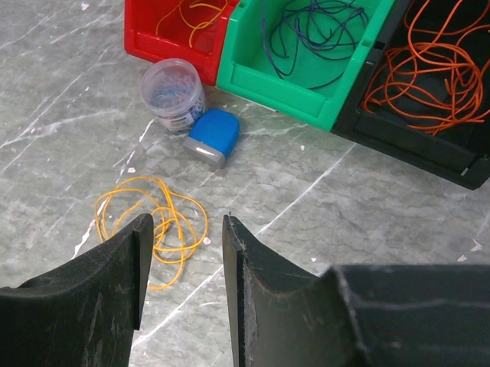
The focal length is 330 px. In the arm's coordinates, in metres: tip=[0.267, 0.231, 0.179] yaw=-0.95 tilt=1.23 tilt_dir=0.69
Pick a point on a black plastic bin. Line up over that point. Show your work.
Black plastic bin: at (462, 154)
Spot straight below the gripper: (229, 264)
Error right in the picture ≈ 0.189 m
Error up in the picture ≈ 0.075 m
Picture right, in the arm's axes = (cos(yaw), sin(yaw)) = (cos(-0.95), sin(-0.95)) = (0.582, -0.813)
Picture up, in the arm's axes = (-sin(yaw), cos(yaw)) = (0.813, 0.582)
Move = error right × picture right + error up × picture up = 0.189 × (0.582, -0.813) + 0.075 × (0.813, 0.582) = (0.171, -0.110) m
Goal = tip + move = (0.267, 0.231) + (0.171, -0.110) = (0.438, 0.121) m
Length of the move = √(0.171² + (-0.110)²) = 0.203 m
Lined up before moving (within 0.02 m)? 0.203 ≥ 0.02, so no
